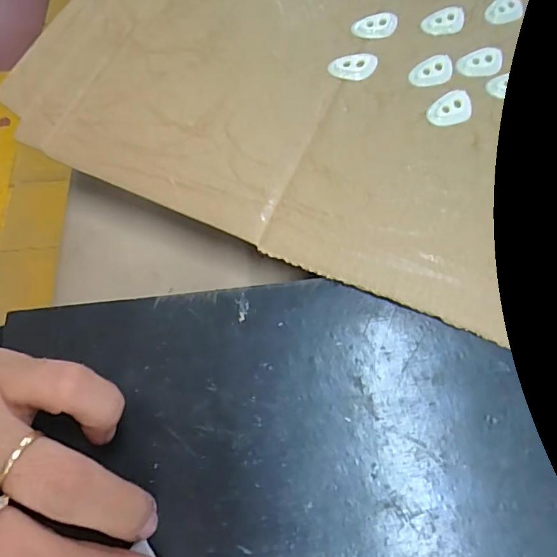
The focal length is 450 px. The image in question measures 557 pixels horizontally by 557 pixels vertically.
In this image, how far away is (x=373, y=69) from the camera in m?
0.238

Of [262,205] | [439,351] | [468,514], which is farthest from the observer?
[262,205]

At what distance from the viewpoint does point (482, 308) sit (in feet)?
0.615

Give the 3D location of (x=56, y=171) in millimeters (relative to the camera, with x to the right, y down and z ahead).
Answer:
(-563, -272, 1149)

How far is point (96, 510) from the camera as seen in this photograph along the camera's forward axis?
5.21 inches

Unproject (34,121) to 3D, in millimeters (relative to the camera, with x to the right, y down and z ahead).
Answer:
(-123, -79, 228)

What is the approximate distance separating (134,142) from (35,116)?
5.5 cm

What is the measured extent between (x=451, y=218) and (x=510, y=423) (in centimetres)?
8.9

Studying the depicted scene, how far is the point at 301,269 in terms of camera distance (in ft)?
0.659

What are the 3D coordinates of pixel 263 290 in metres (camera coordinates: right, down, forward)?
(-0.007, 0.005, 0.199)

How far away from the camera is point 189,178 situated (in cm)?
21.4

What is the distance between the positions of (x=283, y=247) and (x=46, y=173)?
115.7 cm

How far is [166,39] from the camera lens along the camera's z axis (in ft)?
0.798

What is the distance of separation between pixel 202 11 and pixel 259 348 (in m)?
0.192

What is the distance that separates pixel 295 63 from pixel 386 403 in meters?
0.177

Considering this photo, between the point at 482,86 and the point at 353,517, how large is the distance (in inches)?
8.35

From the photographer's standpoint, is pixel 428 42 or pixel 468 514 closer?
pixel 468 514

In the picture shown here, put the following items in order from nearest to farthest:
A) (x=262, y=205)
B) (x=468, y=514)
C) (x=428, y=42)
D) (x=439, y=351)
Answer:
(x=468, y=514), (x=439, y=351), (x=262, y=205), (x=428, y=42)

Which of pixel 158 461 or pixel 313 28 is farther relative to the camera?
pixel 313 28

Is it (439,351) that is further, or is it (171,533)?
(439,351)

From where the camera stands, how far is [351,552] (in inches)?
6.23

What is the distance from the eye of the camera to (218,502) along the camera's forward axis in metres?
0.166

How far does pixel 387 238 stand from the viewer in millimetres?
203
